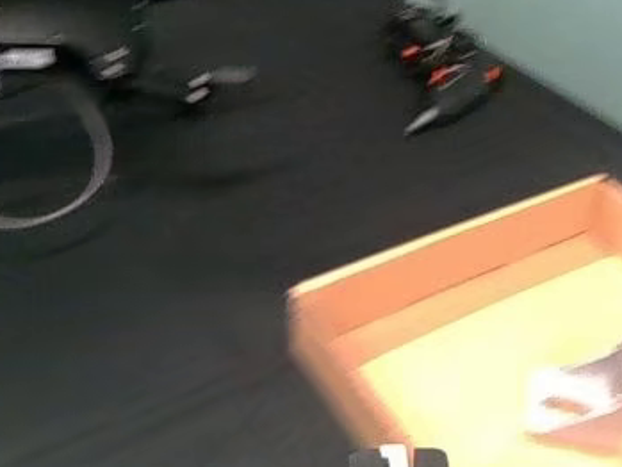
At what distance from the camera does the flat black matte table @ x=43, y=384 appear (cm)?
32.8 cm

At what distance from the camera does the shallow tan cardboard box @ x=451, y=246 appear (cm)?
36.0 cm

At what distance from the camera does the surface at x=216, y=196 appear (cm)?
43.9 cm

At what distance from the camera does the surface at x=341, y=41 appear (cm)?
61.9 cm

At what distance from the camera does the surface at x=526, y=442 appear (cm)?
30.6 cm

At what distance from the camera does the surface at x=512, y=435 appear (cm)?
30.8 cm

